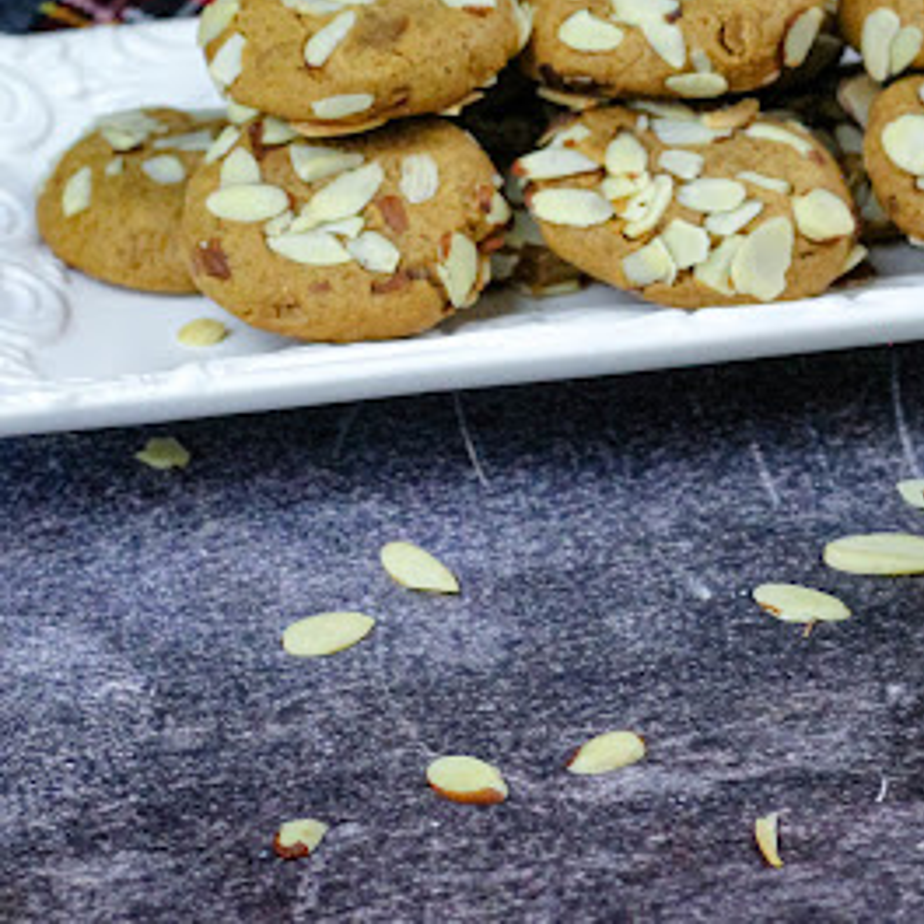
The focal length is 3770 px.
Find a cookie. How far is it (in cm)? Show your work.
Position in the image: (694, 204)
Opposite edges: (516, 173), (855, 229)
Apparent size = sqrt((855 - 516)^2 + (229 - 173)^2) = 344 px
Physical size ≈ 7.0 cm
Distance = focal length * physical size / apparent size = 3770 * 7.0 / 344 = 76.7 cm
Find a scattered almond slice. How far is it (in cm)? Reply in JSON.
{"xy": [887, 554], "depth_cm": 74.2}
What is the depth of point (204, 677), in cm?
71.5
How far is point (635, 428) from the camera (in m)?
0.787
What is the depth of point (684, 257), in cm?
76.1
